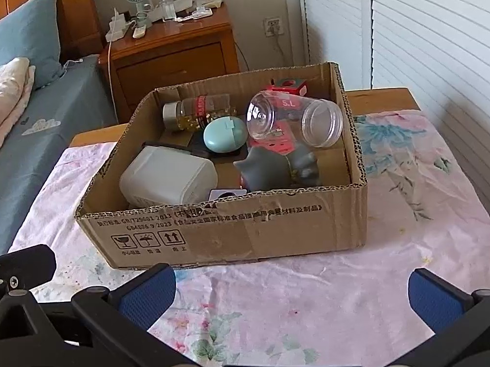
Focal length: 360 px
Is the teal case at pixel (224, 135) too wide to be grasped by fingers that can open only to 5 inches?
[a] No [b] Yes
a
Direction in the image for moving the teal case at pixel (224, 135) to the cardboard box at pixel (228, 231)? Choose up or down.
[a] up [b] down
b
From the white jug at pixel (167, 178) to the cardboard box at pixel (228, 231): what is the 3D move in camera-relative left/right, up/down and forward/back?
[a] right by 3 inches, up by 2 inches, back by 2 inches [b] left by 3 inches, down by 2 inches, back by 2 inches [c] right by 3 inches, down by 2 inches, back by 2 inches [d] left by 3 inches, up by 2 inches, back by 2 inches
c
